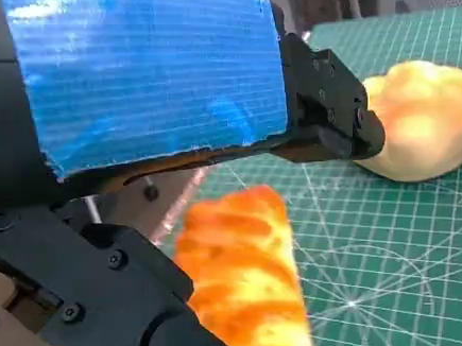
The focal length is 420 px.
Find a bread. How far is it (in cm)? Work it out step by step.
Location: (427, 104)
Edge pixels: (418, 181), (426, 61)
Size in pixels = √((426 − 418)² + (181 − 61)²) = 120 px
Actual size ≈ 6.6 cm
Depth = focal length × actual size ÷ size in pixels = 420 × 6.6 ÷ 120 = 23.1 cm
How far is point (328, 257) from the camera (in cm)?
21.0
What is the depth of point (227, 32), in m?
0.073
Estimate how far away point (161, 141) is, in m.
0.066
